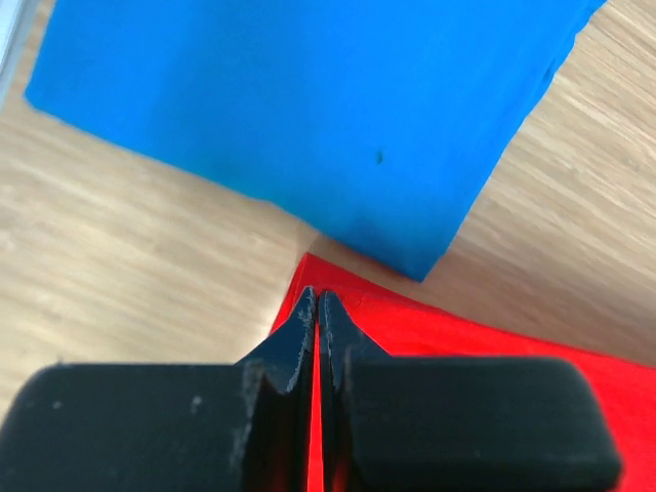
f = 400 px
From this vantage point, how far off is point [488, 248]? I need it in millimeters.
around 242mm

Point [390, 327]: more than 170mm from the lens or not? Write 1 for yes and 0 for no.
1

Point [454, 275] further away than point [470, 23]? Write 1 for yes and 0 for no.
1

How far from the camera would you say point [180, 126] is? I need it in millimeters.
around 190mm

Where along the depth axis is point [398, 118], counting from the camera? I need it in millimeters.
around 198mm

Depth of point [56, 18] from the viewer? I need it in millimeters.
around 178mm

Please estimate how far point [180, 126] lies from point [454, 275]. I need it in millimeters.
around 173mm

